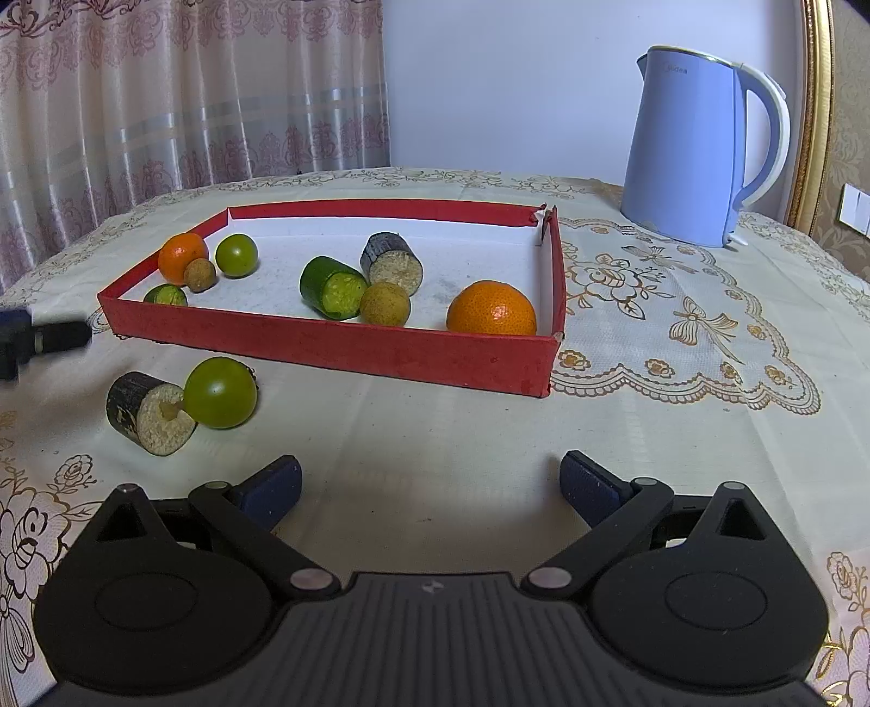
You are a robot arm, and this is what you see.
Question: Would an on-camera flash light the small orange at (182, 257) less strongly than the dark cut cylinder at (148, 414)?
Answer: yes

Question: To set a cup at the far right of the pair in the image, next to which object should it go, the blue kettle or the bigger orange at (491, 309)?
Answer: the blue kettle

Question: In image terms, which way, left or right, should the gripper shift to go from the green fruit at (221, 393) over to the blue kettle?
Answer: right

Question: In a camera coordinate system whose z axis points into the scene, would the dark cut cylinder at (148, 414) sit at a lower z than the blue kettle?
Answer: yes

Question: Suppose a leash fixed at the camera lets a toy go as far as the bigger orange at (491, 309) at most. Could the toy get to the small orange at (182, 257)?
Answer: no

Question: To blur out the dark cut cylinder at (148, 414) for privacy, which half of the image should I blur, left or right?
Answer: left

